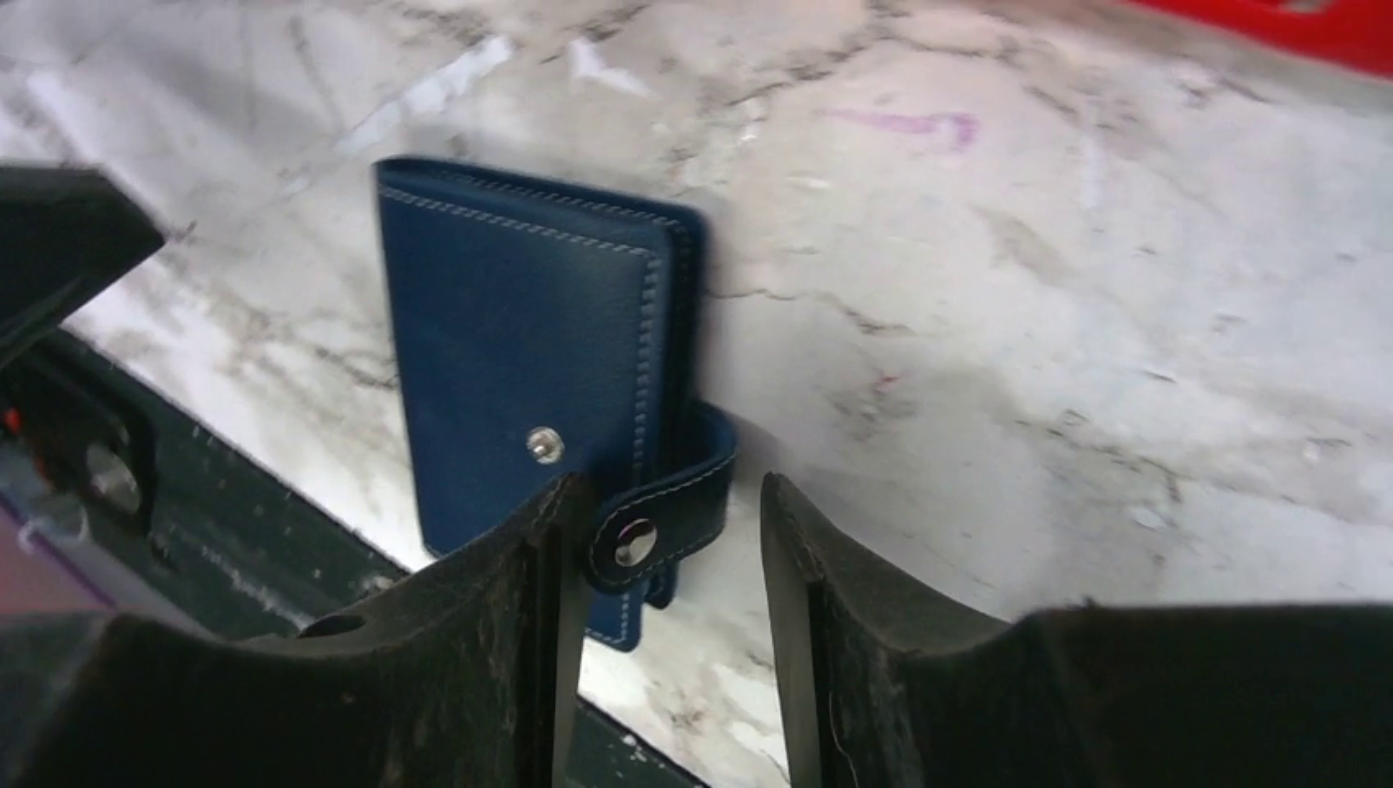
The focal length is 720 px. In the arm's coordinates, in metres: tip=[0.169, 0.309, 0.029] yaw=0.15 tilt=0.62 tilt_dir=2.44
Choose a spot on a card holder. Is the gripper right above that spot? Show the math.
Card holder: pixel (544, 270)
Where the gripper would land: (675, 488)
Offset right in the picture ~ -0.025 m
Offset up in the picture ~ 0.045 m
Picture right, in the arm's axes = (cos(yaw), sin(yaw)) = (cos(0.15), sin(0.15)) = (0.989, 0.149)
Picture up, in the arm's axes = (-sin(yaw), cos(yaw)) = (-0.149, 0.989)
Move = offset right * picture right + offset up * picture up = -0.025 * (0.989, 0.149) + 0.045 * (-0.149, 0.989) = (-0.031, 0.041) m
Target = tip + move = (0.169, 0.309) + (-0.031, 0.041) = (0.138, 0.350) m
Distance to move = sqrt((-0.031)**2 + 0.041**2) = 0.051 m
Lined up (within 0.02 m)? 0.051 >= 0.02, so no
